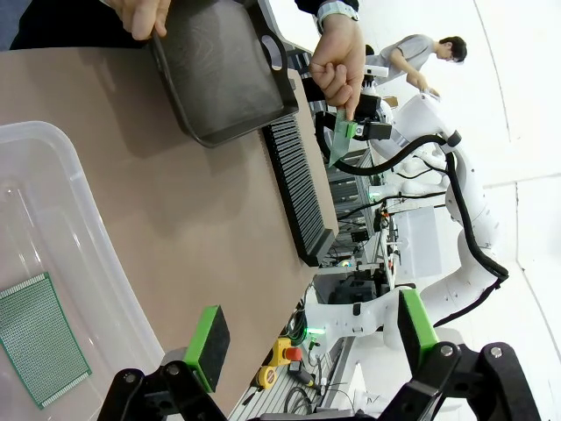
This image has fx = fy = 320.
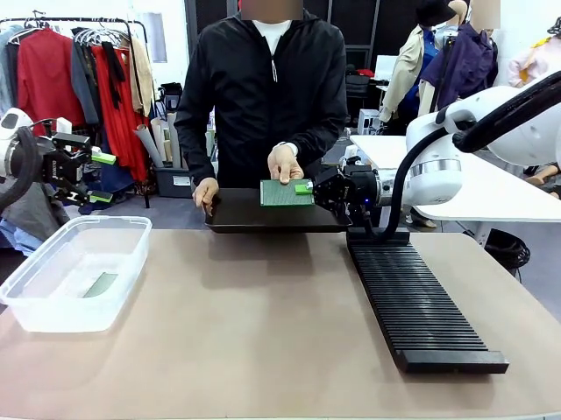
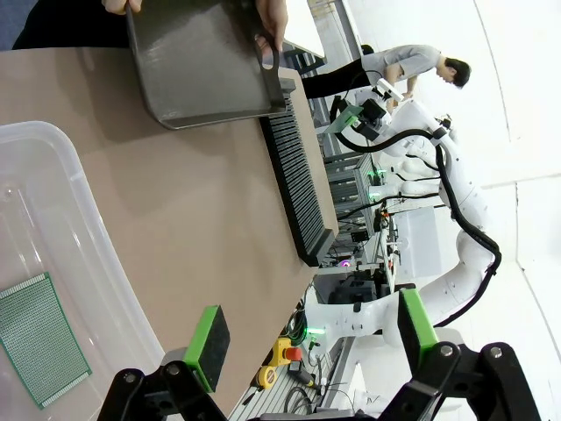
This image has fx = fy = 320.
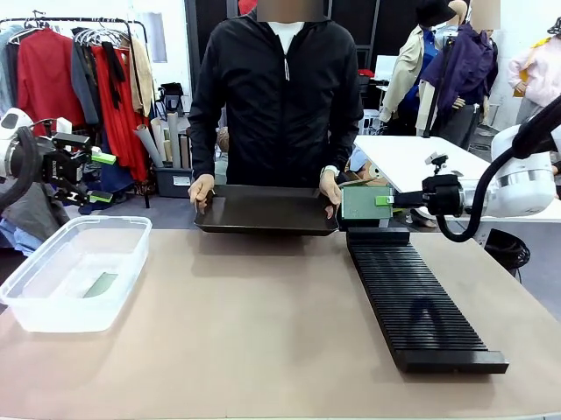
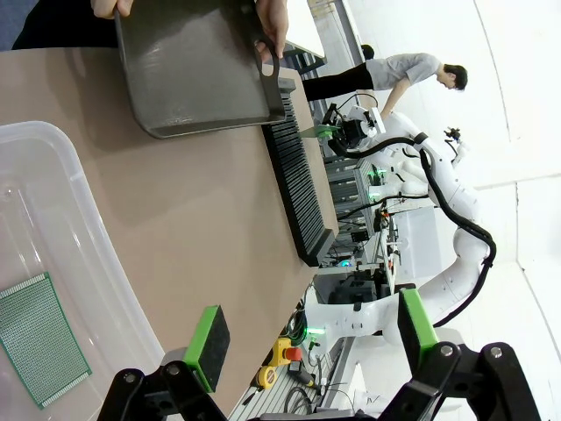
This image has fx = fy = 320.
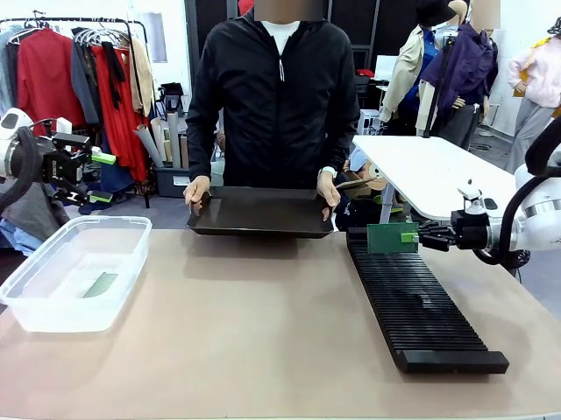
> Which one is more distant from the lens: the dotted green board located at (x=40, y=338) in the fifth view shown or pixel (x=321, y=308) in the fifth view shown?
Pixel (x=321, y=308) in the fifth view shown.
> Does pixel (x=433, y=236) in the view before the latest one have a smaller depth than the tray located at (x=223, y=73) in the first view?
No.
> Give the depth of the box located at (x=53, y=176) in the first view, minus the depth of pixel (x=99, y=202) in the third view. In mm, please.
-115 millimetres.
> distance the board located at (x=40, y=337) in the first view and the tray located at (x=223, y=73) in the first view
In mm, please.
477 millimetres.
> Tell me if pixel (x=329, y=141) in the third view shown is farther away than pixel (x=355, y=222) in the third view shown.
Yes.
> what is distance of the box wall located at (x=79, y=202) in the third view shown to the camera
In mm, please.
213 millimetres.
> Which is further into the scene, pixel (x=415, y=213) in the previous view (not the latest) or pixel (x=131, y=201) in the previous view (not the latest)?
Pixel (x=415, y=213) in the previous view (not the latest).
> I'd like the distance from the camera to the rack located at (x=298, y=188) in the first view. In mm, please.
819 millimetres.
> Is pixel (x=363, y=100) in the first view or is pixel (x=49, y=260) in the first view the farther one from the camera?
Pixel (x=363, y=100) in the first view.
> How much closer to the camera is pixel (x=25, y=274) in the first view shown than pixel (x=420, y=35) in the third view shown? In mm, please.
3096 millimetres.
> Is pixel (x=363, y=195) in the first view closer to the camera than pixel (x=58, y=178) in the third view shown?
No.
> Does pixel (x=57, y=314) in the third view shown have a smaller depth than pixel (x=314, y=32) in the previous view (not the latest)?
Yes.
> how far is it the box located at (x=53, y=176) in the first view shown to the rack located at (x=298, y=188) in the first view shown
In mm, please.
651 millimetres.
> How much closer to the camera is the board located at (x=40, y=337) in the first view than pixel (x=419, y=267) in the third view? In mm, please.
2359 millimetres.
